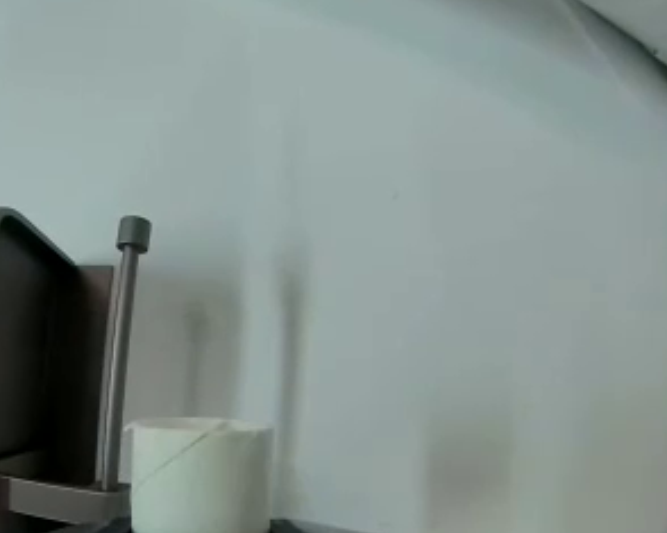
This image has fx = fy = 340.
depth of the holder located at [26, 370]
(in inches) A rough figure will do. 5in
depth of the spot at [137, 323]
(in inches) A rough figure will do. 8in
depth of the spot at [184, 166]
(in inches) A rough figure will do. 10in
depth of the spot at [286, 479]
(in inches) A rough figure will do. 8in
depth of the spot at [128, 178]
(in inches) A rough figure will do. 9in
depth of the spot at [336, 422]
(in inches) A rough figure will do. 8in
